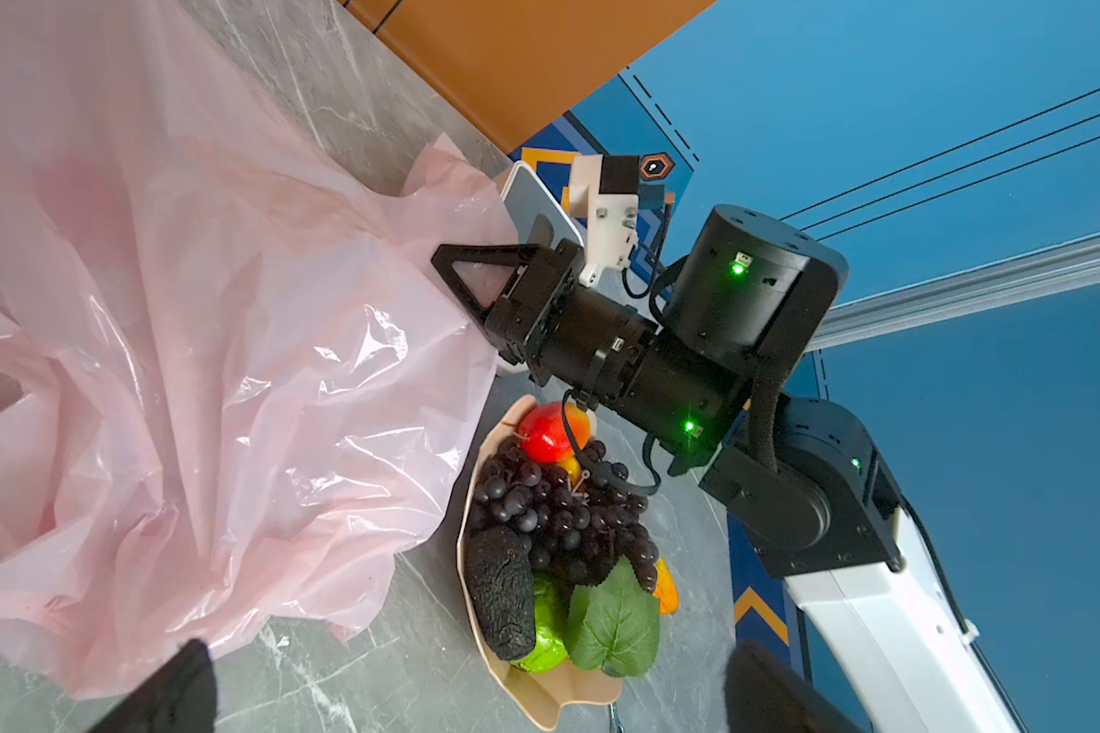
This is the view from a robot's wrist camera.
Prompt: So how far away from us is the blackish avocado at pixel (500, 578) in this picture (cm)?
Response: 38.8

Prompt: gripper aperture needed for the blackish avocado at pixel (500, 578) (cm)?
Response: 4.6

